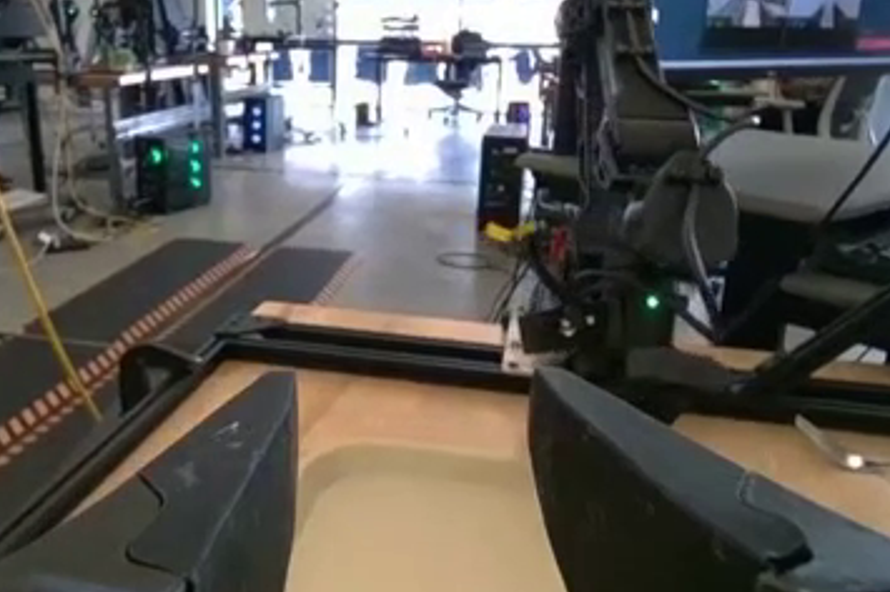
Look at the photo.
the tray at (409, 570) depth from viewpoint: 517 millimetres.
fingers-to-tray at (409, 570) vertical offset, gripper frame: Down 296 millimetres.
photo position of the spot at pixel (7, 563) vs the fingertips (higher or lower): Lower.
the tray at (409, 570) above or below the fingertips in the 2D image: Below.
